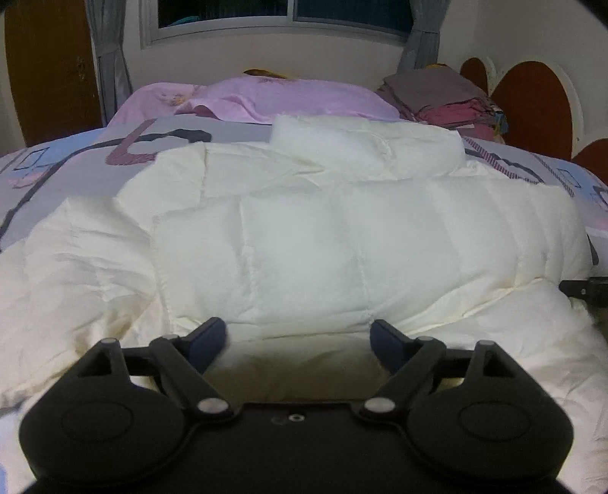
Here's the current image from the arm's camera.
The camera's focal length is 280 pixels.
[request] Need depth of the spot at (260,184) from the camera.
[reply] 9.1 inches
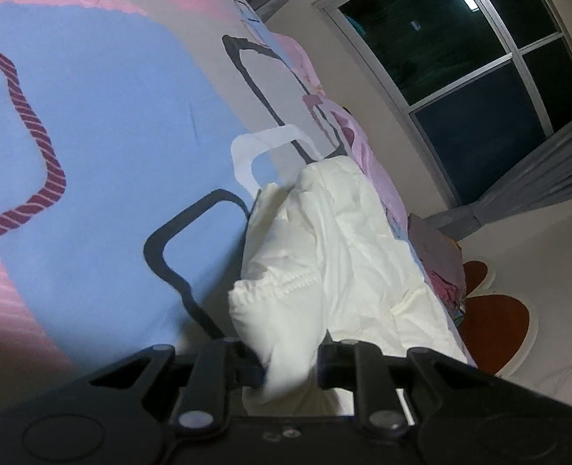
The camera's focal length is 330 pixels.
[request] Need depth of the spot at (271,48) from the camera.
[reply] 21.8 inches
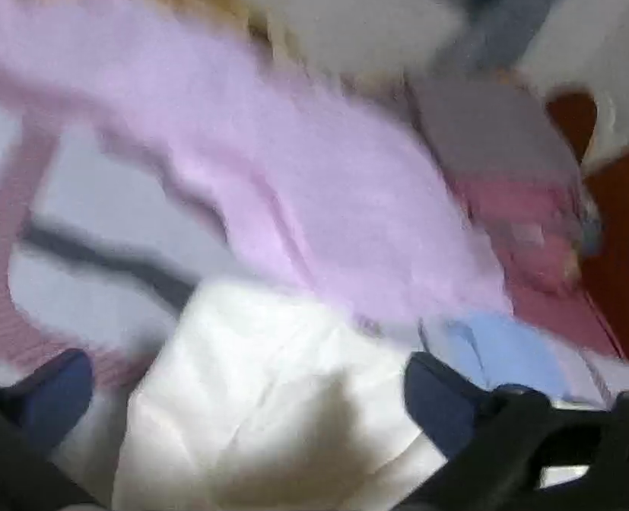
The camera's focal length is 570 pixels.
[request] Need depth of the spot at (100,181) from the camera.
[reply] 12.2 inches
